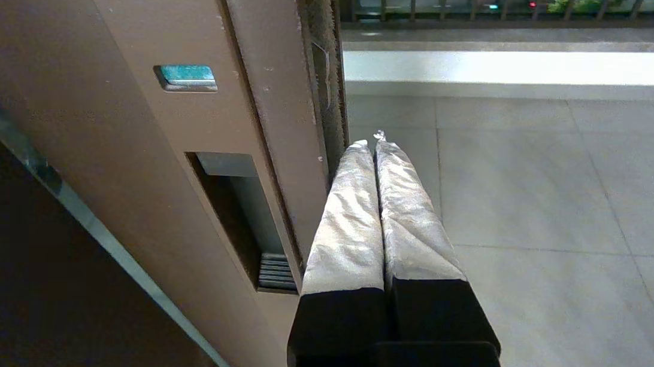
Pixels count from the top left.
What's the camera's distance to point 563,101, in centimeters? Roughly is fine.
182 cm
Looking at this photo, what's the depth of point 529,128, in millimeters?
1739 mm
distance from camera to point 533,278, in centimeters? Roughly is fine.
128 cm
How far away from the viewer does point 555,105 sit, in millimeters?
1802 mm
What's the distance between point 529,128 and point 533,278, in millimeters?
768 mm
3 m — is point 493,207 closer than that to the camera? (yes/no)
Yes
